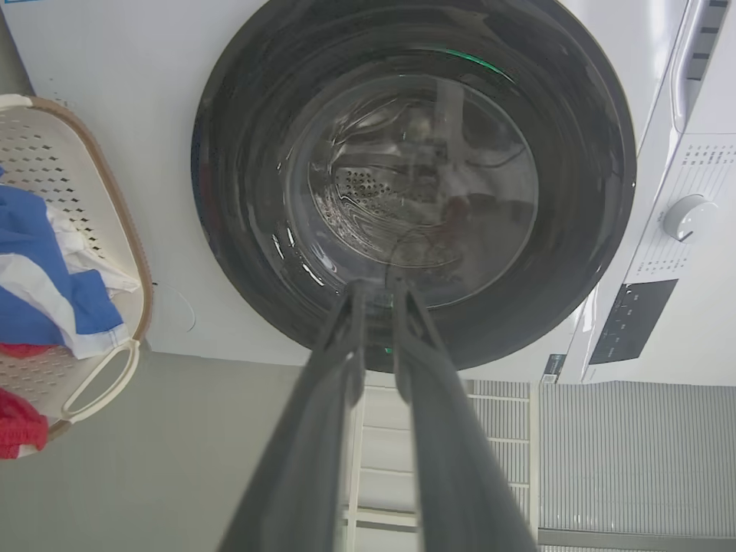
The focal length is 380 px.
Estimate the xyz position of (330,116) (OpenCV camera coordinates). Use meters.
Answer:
(-0.044, -0.183, 0.430)

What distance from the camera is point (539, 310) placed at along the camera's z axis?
47.6 centimetres

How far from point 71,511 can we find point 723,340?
1057 mm

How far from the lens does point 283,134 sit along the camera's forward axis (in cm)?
42.1

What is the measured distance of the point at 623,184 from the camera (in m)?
0.37

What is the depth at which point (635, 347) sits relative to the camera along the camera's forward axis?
1.829 ft

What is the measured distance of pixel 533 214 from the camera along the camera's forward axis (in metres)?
0.44

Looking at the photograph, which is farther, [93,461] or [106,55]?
[93,461]

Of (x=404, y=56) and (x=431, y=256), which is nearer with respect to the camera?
(x=404, y=56)

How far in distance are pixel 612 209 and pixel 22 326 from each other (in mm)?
627

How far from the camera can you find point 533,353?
56.5 cm

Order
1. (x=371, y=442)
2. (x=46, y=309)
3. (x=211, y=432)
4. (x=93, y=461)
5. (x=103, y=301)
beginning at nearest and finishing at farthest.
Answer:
(x=46, y=309)
(x=103, y=301)
(x=93, y=461)
(x=211, y=432)
(x=371, y=442)

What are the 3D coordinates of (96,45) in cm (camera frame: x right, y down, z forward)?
(-29.9, -25.3, 41.1)

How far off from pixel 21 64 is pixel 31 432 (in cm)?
43.0

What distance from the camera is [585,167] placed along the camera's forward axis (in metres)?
0.38

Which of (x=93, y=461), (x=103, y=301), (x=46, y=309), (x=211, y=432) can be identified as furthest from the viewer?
(x=211, y=432)

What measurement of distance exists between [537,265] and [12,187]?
0.60 metres

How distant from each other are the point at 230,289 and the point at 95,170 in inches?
9.05

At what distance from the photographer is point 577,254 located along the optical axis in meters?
0.43

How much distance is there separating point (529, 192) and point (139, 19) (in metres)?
0.47

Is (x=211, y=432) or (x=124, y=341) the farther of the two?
(x=211, y=432)

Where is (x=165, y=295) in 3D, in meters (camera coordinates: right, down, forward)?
(-0.320, 0.031, 0.611)

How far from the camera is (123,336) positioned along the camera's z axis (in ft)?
1.60
